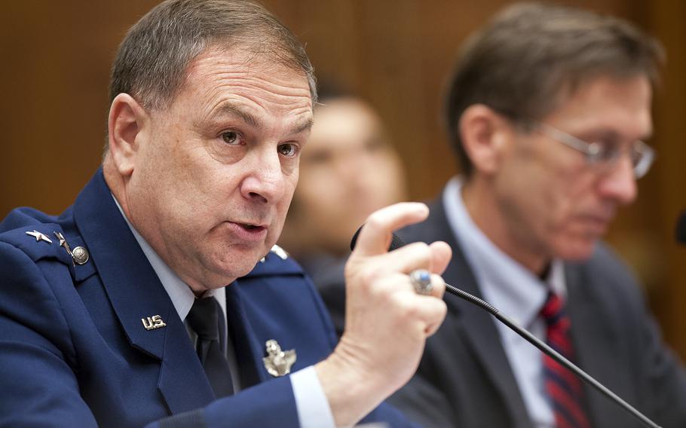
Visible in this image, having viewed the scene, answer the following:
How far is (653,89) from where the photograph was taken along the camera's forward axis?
608 centimetres

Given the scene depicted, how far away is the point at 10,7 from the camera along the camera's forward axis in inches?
274

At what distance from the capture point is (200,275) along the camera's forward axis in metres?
2.71

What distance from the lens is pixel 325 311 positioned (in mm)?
3324

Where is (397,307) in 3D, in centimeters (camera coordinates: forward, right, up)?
(225, 7, -12)

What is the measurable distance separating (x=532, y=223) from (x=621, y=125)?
36 centimetres

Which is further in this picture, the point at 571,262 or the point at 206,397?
the point at 571,262

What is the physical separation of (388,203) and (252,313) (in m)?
4.21

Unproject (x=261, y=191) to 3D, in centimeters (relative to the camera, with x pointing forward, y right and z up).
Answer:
(255, -12, 3)

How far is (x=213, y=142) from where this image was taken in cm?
256

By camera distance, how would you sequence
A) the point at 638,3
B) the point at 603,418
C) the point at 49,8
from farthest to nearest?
the point at 638,3 → the point at 49,8 → the point at 603,418

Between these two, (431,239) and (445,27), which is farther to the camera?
(445,27)

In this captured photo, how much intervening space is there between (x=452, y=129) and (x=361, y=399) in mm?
3177

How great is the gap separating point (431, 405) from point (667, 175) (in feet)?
15.7

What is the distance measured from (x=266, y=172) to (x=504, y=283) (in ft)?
7.74

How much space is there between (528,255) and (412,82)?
3.12m

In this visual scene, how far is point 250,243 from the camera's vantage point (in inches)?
103

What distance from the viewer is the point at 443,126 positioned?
5.59 metres

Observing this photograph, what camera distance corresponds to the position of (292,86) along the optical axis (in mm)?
2668

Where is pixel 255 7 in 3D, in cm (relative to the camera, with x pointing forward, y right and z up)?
(275, -14, 32)

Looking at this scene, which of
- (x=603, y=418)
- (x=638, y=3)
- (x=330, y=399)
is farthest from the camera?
(x=638, y=3)

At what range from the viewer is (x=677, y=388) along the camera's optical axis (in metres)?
5.02

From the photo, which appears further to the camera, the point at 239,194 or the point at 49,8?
the point at 49,8
